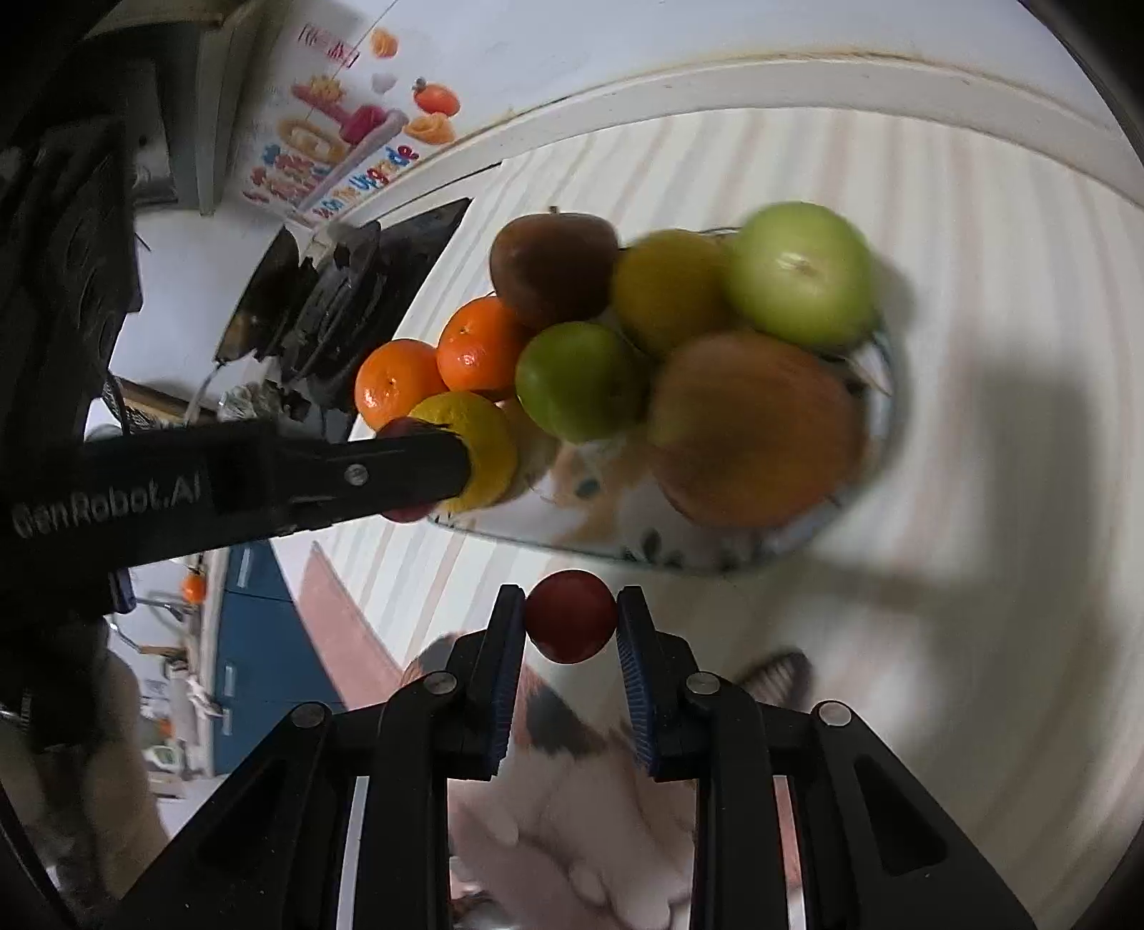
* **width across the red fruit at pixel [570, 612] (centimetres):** 2.5
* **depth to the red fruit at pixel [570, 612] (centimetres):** 11.3
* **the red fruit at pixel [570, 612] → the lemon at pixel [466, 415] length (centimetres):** 12.5
